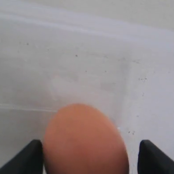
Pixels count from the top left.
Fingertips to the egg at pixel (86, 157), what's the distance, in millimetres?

25 millimetres.

